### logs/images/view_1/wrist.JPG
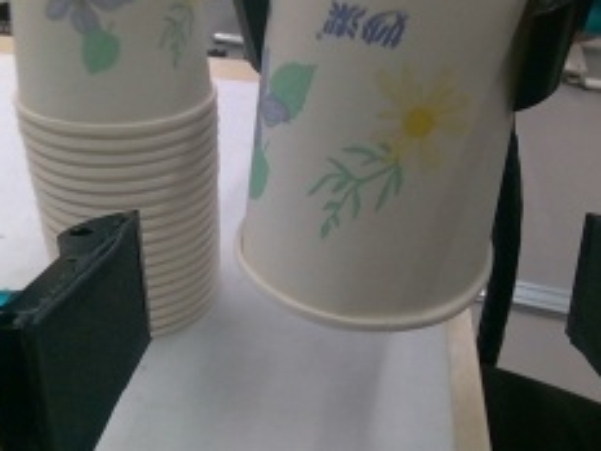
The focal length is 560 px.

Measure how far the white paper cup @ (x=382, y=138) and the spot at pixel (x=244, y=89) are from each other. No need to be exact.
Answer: Roughly 41 cm.
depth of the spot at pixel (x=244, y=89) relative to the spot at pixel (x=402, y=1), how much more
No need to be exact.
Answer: Roughly 40 cm.
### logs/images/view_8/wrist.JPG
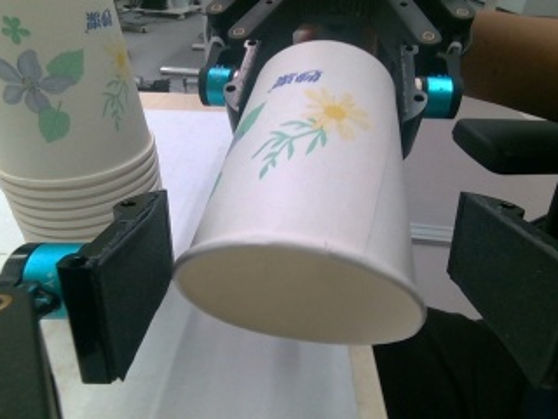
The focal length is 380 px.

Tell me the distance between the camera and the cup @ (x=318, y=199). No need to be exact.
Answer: Roughly 9 cm.
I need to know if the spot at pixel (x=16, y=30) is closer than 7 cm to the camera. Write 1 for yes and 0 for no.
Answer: 0
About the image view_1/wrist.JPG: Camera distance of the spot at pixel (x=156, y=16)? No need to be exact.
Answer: Roughly 18 cm.
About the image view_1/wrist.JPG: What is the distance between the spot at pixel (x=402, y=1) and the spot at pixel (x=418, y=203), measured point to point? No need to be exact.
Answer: Roughly 4 cm.
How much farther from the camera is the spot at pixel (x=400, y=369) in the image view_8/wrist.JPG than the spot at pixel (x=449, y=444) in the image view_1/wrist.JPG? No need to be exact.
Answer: 11 cm.
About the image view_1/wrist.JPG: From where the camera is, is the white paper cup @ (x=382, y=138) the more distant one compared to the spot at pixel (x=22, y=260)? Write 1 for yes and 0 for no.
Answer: 0
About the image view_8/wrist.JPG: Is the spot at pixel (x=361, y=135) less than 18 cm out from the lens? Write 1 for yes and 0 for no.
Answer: 1
